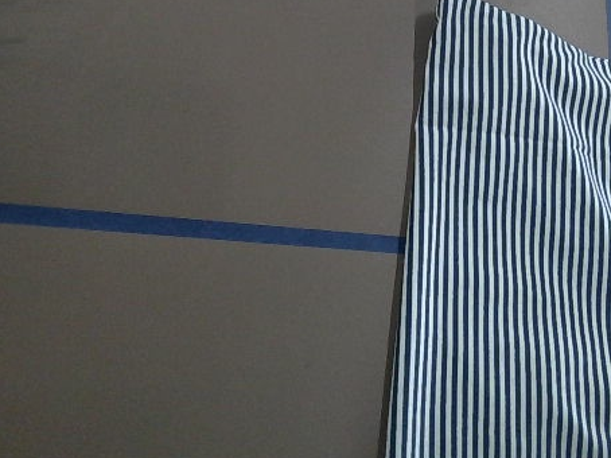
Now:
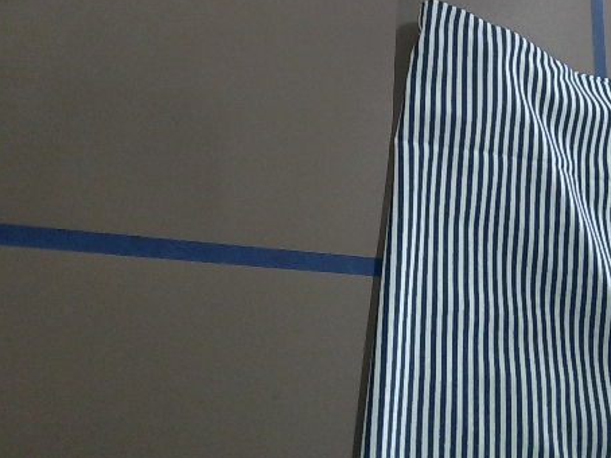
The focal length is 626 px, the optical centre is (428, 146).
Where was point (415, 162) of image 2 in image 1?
[435, 145]
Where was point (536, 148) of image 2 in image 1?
[551, 130]
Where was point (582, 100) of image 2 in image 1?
[596, 83]
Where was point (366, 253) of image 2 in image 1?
[389, 232]
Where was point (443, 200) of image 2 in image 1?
[462, 181]
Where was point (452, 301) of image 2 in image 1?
[473, 277]
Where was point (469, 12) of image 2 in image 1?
[484, 1]
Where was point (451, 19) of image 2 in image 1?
[467, 9]
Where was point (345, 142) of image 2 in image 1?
[368, 128]
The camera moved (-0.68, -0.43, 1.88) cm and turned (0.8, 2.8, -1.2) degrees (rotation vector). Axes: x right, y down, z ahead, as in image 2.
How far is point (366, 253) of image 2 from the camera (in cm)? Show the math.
In image 1: (389, 232)
Lens distortion: small
Corrected for the turn = (389, 232) rotated by (-0.8, -2.8, 1.2) degrees = (356, 240)
Parallax in y = 240 - 253 = -13 px
Pixels from centre = 240 - 146 = 94 px
Depth = (focal length * move down - pixels from centre * move ahead) / parallax = (626 * (-0.43) - 94 * 1.88) / (-13) = (-269.18 - 176.72) / (-13) = -445.9 / (-13) = 34.3 cm
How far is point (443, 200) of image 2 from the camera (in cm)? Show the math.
In image 1: (462, 181)
Lens distortion: small
Corrected for the turn = (462, 181) rotated by (-0.8, -2.8, 1.2) degrees = (431, 190)
Parallax in x = 431 - 443 = -12 px
Pixels from centre = 431 - 428 = 3 px
Depth = (focal length * move right - pixels from centre * move ahead) / parallax = (626 * (-0.68) - 3 * 1.88) / (-12) = (-425.68 - 5.64) / (-12) = -431.32 / (-12) = 35.9 cm
